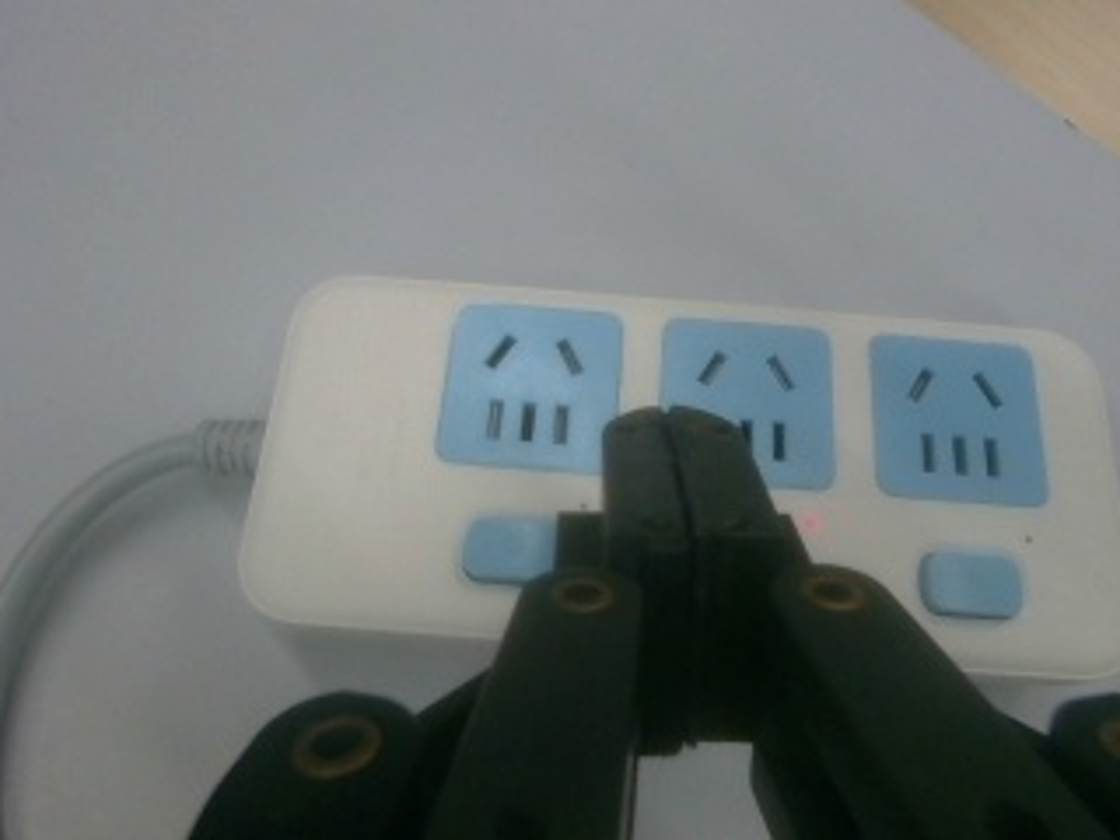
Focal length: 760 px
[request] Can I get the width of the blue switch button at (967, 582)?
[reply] 11mm
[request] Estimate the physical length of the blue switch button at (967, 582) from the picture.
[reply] 18mm
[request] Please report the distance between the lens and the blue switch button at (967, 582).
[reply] 139mm
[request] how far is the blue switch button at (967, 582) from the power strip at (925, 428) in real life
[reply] 30mm
